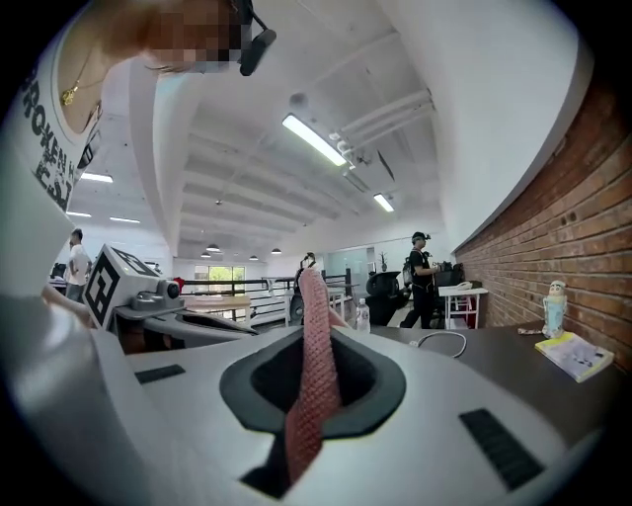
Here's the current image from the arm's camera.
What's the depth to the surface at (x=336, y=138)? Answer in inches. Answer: 68.0 inches.
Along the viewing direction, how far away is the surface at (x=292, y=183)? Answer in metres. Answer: 3.644 metres.
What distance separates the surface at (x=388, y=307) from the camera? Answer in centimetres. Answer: 100.1 centimetres.
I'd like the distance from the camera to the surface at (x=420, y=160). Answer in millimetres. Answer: 2430 millimetres.
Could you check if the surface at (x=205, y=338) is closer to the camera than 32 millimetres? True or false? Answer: False.
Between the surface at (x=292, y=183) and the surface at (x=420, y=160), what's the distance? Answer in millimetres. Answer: 3023 millimetres.
